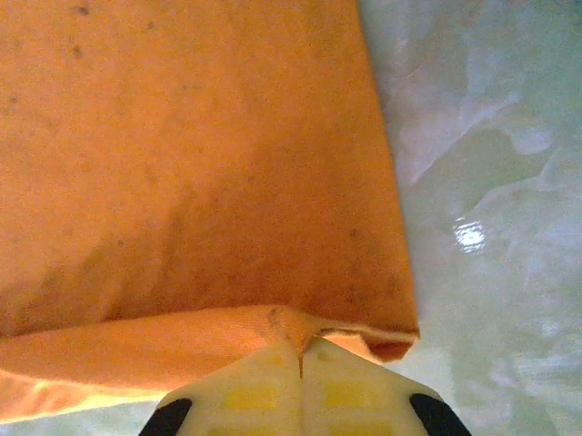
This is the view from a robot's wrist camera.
What's the z-distance of point (412, 76) from the camera?
Answer:
Around 12.3cm
From this vantage point, how far off is point (38, 173)?
Answer:
Around 16.2cm
Between point (398, 293) and point (161, 104), what's the distance?
Answer:
Around 12.9cm
depth from camera for point (161, 104)
Answer:
Around 14.0cm
What's the distance to point (420, 223) from the camera position?
Answer:
Around 14.7cm
In this picture, how far from the camera is point (447, 195)?
Answer:
Around 14.0cm
